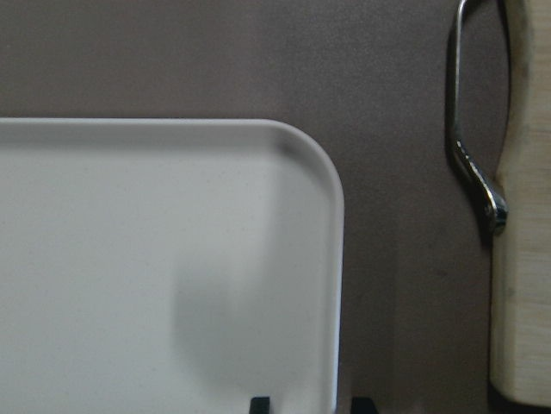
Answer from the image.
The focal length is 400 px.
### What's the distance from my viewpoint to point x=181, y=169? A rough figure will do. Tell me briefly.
From the lens, point x=181, y=169 is about 170 mm away.

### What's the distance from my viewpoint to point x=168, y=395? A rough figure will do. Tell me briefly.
From the lens, point x=168, y=395 is about 162 mm away.

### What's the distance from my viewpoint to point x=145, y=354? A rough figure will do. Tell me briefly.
From the lens, point x=145, y=354 is about 165 mm away.

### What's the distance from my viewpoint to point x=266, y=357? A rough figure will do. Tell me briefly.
From the lens, point x=266, y=357 is about 159 mm away.

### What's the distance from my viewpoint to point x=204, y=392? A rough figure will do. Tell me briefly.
From the lens, point x=204, y=392 is about 161 mm away.

